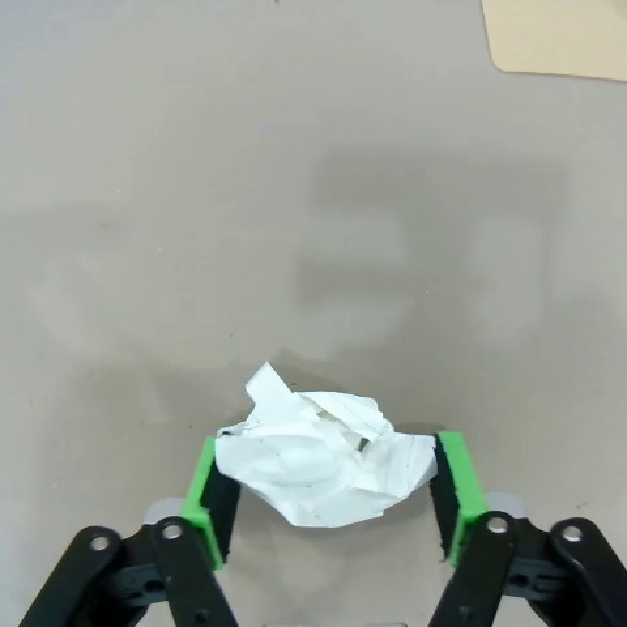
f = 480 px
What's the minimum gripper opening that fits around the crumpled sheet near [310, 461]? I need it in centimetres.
~4.8cm.
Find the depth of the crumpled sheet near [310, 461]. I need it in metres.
~0.121m.
